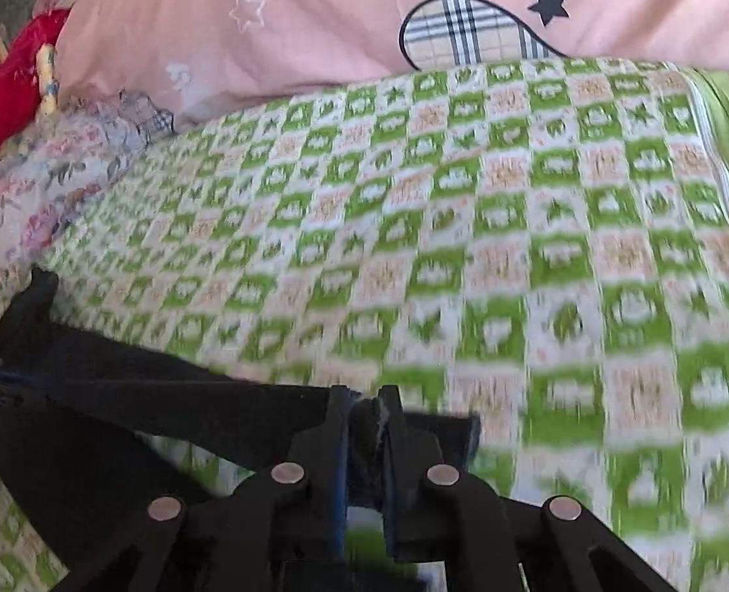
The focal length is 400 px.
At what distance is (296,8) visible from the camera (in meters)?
0.382

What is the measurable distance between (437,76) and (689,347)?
13.84 inches

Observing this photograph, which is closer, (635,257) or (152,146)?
(635,257)

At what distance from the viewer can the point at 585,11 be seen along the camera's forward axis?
0.292 meters

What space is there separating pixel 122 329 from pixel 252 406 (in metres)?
0.271

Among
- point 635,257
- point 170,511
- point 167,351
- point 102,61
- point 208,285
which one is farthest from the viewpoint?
point 102,61

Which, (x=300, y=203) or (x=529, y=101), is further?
(x=300, y=203)

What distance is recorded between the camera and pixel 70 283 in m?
0.461

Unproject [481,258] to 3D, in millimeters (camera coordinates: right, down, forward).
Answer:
(75, -24, 249)

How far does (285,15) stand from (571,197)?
392 mm

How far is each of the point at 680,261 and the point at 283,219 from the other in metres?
0.333

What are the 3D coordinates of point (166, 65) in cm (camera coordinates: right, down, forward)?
(-30.0, -34.9, 47.5)

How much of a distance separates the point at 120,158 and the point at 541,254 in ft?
2.439

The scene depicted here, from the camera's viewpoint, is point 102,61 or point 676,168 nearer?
point 676,168

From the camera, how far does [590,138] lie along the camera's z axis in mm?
268

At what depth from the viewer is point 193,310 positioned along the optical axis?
0.330 metres

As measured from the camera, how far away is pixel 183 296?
0.347 m

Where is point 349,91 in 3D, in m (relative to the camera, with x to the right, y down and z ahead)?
(-0.017, -0.238, 0.422)

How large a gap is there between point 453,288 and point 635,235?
0.128 metres

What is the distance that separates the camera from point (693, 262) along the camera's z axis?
179 mm

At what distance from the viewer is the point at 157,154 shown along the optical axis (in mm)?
572

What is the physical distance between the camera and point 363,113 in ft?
1.319

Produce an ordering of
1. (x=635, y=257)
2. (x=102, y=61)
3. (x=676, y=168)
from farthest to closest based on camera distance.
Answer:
(x=102, y=61)
(x=676, y=168)
(x=635, y=257)
